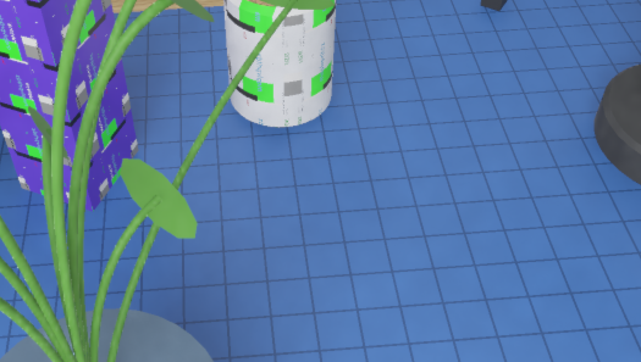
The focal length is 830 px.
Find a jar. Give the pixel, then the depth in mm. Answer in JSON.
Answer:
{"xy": [299, 42], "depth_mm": 639}

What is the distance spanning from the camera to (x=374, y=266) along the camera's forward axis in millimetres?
611

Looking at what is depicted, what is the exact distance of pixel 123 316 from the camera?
0.387 meters

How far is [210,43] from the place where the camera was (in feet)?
2.579

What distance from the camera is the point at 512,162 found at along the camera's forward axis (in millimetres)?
688

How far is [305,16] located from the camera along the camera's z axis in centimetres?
62.4

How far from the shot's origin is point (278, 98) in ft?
2.220

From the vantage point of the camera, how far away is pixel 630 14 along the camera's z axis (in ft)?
2.727

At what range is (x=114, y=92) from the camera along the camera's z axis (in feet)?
2.019

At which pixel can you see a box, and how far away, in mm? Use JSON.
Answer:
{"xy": [27, 40], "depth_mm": 522}
